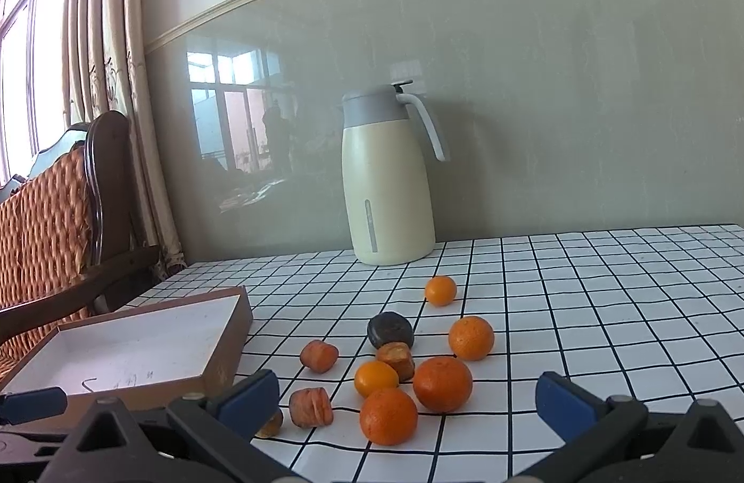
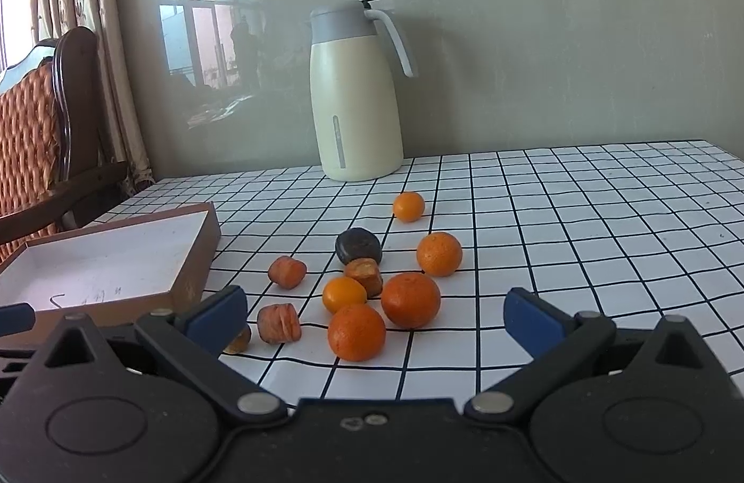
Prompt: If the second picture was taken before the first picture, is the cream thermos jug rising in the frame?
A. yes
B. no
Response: B

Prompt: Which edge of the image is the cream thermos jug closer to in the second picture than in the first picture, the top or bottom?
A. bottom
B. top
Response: B

